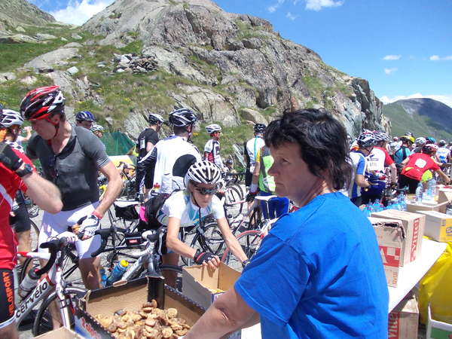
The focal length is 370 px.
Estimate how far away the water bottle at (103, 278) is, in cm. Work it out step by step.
Opposite edges: (102, 267), (104, 286)
Actual span: about 15.4 cm
Span in the image = sqrt((104 - 102)^2 + (286 - 267)^2) = 19 px
Distance = focal length * actual span / span in the image = 370 * 15.4 / 19 = 299.9 cm
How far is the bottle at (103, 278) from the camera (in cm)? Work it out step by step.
Opposite edges: (102, 268), (104, 286)
Actual span: about 14.9 cm
Span in the image = sqrt((104 - 102)^2 + (286 - 268)^2) = 18 px
Distance = focal length * actual span / span in the image = 370 * 14.9 / 18 = 306.3 cm
